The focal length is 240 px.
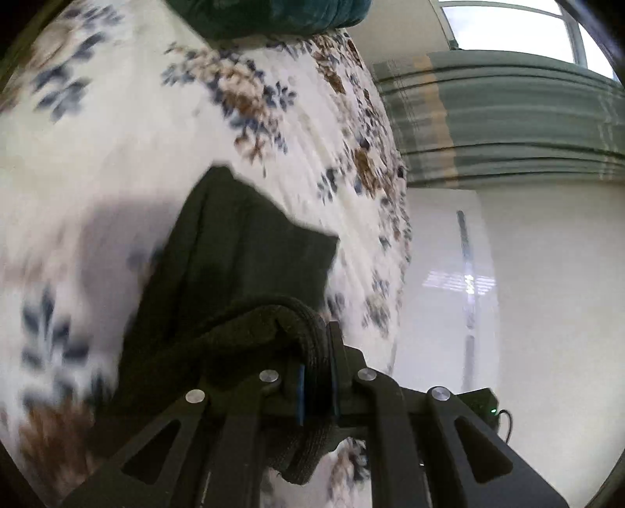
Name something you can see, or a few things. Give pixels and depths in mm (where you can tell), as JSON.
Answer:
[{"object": "floral bedspread", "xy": [117, 137]}, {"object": "small dark green garment", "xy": [234, 250], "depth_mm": 219}]

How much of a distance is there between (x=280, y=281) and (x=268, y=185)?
0.12 meters

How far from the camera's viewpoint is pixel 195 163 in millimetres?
193

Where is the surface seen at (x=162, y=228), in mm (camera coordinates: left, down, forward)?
(124, -26, 166)

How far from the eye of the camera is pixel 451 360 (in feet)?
2.78

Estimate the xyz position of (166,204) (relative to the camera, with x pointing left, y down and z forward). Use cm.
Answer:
(12.3, -4.6, 16.9)

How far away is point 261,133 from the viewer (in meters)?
0.27

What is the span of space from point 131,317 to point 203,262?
0.260 ft

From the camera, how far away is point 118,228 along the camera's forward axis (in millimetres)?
131

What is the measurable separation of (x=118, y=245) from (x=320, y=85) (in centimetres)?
48.1

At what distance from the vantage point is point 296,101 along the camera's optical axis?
1.108ft

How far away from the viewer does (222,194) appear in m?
0.21

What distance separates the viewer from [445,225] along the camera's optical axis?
1203mm

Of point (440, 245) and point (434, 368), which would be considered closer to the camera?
point (434, 368)

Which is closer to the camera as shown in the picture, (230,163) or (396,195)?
(230,163)

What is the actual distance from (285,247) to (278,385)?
0.22 metres

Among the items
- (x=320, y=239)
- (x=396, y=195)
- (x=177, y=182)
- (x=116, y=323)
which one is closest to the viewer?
(x=116, y=323)

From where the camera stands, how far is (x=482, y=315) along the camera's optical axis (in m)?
0.90
